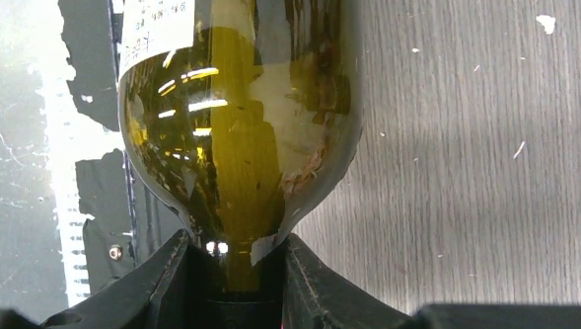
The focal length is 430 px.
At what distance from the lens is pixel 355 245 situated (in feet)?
0.858

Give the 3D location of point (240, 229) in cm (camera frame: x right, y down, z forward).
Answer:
(-1.4, 1.7, 11.2)

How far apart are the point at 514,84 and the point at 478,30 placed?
34 millimetres

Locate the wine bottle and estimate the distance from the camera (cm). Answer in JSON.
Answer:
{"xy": [245, 115], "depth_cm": 10.2}

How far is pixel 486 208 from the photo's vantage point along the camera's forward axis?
24.5 cm

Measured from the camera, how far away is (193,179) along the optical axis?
10.7cm

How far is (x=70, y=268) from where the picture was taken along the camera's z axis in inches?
12.10

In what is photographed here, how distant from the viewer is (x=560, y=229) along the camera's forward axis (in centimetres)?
23.7

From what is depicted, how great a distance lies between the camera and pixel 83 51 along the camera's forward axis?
297 mm

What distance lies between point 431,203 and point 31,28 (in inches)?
12.11

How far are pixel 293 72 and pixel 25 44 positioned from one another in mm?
295

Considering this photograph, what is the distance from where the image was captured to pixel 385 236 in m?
0.257

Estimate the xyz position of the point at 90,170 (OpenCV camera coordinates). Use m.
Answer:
(-0.147, 0.004, 0.299)

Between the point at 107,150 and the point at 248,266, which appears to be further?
the point at 107,150

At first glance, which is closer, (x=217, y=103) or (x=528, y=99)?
(x=217, y=103)

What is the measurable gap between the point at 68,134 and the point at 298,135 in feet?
0.842

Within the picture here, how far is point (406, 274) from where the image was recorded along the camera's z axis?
0.837 ft

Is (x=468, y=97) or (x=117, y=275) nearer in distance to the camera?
(x=468, y=97)
